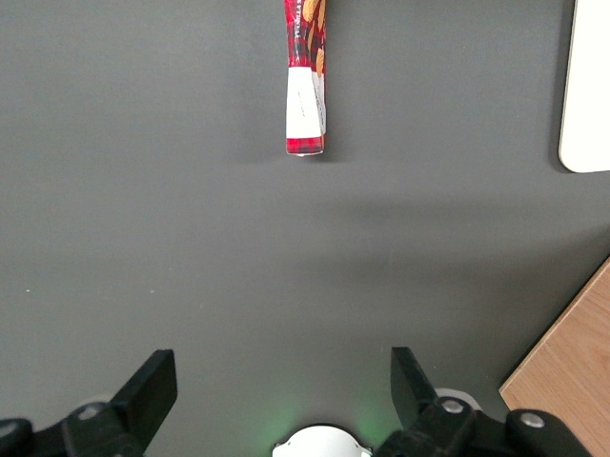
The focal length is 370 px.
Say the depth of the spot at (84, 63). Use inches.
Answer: 19.4
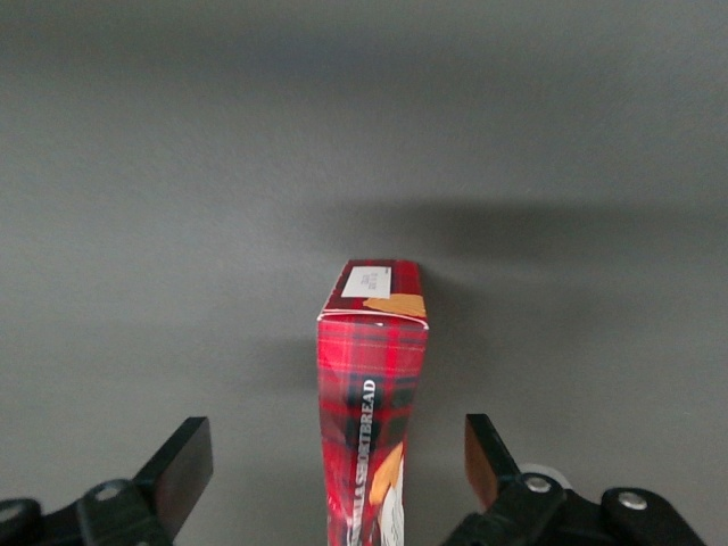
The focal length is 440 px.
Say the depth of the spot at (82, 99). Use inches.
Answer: 9.7
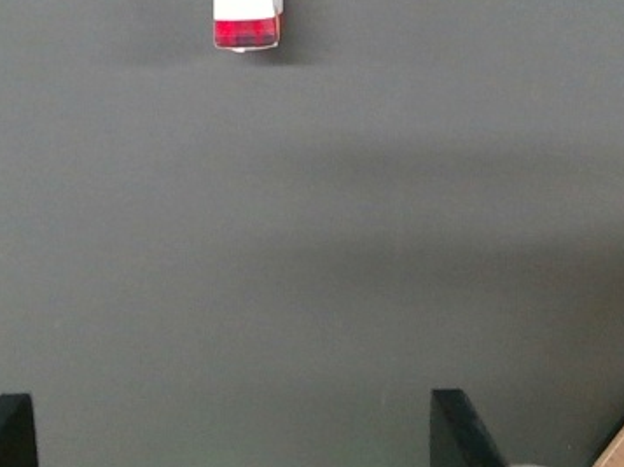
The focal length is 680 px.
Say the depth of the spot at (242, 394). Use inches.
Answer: 25.4
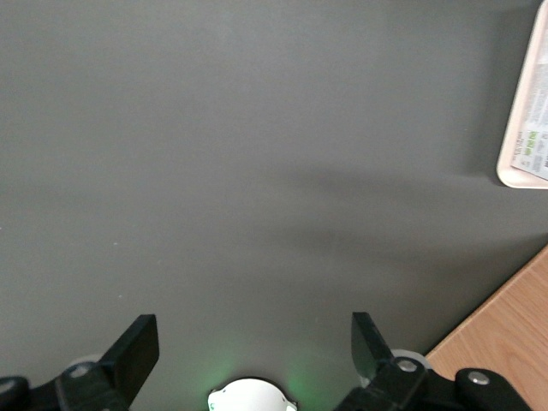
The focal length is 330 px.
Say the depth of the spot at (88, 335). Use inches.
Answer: 26.4
